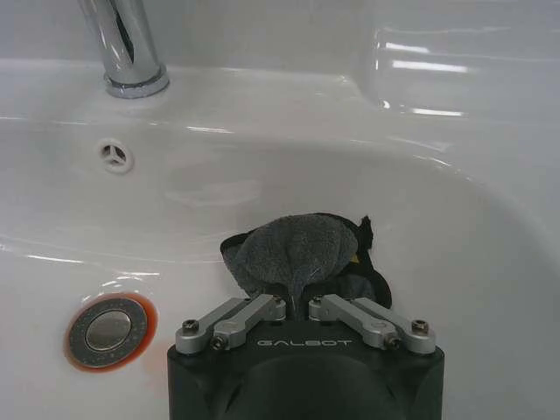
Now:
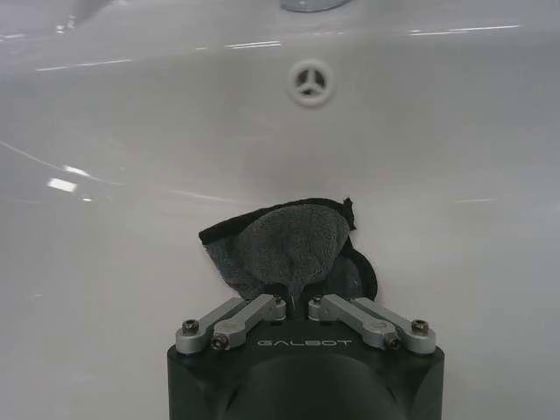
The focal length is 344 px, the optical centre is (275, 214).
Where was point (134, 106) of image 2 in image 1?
out of view
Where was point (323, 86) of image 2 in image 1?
[124, 159]
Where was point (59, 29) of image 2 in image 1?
out of view
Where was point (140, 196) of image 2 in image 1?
out of view
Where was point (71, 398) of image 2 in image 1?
out of view
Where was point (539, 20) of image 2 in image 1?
[266, 129]
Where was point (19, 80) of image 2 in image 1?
out of view
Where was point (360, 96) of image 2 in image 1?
[151, 169]
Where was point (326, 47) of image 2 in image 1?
[119, 131]
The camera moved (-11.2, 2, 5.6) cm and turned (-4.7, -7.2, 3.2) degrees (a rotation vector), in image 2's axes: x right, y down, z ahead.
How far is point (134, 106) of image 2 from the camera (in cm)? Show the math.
In image 1: out of view, so can't triangulate
Depth by eye ≈ 23.5 cm
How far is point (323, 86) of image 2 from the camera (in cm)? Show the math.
In image 1: (124, 159)
Lens distortion: small
With the camera's turn undone = (124, 159) rotated by (4.7, 7.2, -3.2) degrees = (168, 140)
Shift in x = 168 - 323 = -155 px
Pixels from centre = 168 - 275 = -107 px
Depth = (focal length × move right - pixels from centre × move ahead) / shift = (344 × (-11.2) - (-107) × 5.6) / (-155) = (-3852.8 - (-599.2)) / (-155) = -3253.6 / (-155) = 21.0 cm
